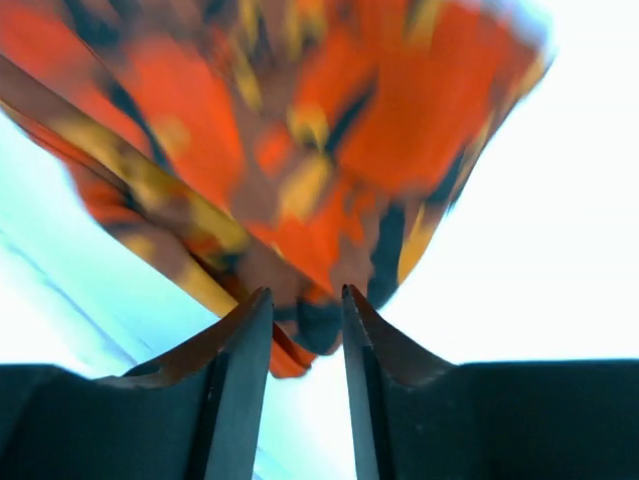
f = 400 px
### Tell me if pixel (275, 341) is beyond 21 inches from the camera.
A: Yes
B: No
B

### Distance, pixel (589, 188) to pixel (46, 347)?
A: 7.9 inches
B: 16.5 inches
B

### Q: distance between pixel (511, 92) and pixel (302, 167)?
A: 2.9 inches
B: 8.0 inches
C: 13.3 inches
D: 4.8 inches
D

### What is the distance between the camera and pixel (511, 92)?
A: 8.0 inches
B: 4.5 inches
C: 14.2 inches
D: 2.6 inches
A

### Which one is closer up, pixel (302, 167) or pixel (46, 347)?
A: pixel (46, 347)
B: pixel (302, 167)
B

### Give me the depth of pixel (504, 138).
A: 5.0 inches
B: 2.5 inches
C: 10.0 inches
C

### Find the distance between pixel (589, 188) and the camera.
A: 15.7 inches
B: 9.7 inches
B

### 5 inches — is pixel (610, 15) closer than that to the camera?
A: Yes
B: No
B

